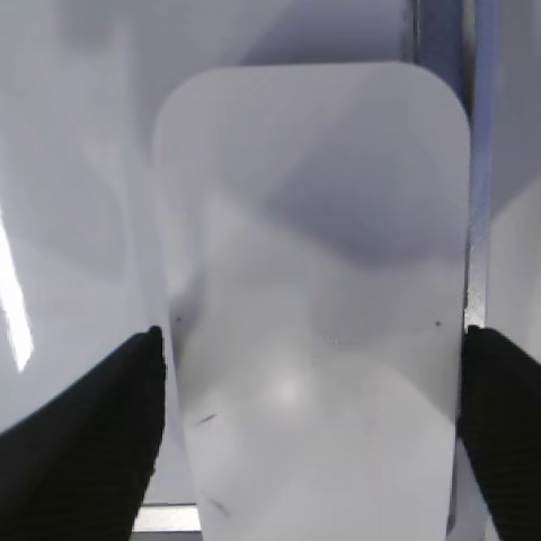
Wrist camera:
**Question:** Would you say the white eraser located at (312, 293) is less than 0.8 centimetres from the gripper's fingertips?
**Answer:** No.

